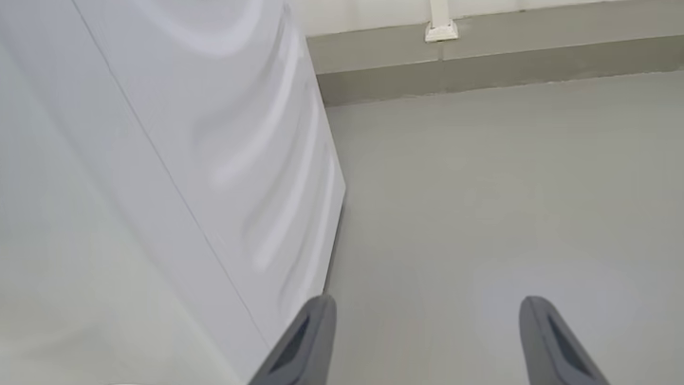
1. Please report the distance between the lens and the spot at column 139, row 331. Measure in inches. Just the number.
13
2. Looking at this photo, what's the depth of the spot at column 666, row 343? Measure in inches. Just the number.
16
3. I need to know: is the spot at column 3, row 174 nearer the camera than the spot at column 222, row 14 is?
yes
